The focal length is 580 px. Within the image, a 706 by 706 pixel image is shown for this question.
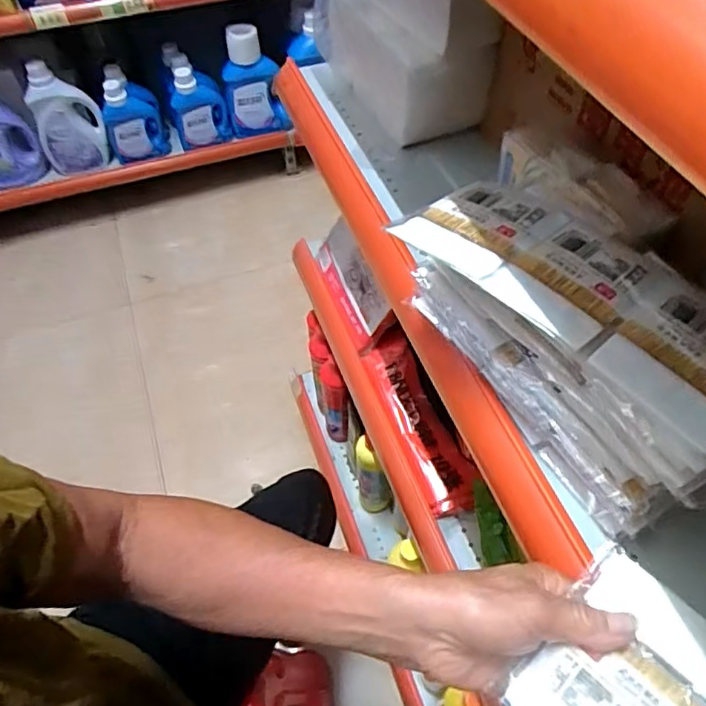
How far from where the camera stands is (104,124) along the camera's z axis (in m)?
1.498

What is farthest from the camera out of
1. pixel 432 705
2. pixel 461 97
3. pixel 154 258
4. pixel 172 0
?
pixel 154 258

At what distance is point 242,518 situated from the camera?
1.202 feet

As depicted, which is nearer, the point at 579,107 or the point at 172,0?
the point at 579,107

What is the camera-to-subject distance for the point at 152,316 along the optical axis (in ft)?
4.956

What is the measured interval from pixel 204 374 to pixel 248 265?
13.20 inches

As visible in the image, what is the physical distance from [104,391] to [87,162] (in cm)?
61.6

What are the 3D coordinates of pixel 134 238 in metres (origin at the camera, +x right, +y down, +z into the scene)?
(-0.601, -0.315, 1.602)

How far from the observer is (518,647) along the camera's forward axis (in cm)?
29.7

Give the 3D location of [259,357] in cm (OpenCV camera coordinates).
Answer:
(-23.1, 1.0, 144.4)

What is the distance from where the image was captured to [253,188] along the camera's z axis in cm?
174.9

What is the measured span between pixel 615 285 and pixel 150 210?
154.4 cm

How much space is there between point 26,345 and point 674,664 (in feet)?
5.134

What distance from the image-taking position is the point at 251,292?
5.068 feet

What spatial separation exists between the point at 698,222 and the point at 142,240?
1472 millimetres

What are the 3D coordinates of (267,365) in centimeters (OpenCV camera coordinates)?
(-21.0, 3.0, 142.9)

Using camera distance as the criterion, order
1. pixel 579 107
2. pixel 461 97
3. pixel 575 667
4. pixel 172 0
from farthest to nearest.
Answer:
pixel 172 0 → pixel 461 97 → pixel 579 107 → pixel 575 667

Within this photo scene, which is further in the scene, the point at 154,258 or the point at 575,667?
the point at 154,258

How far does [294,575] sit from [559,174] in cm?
33.6

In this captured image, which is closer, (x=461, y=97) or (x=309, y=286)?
(x=461, y=97)

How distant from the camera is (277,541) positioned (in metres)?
0.344

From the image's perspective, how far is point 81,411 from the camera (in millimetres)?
1443

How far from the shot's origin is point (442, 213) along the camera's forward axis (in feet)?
1.229
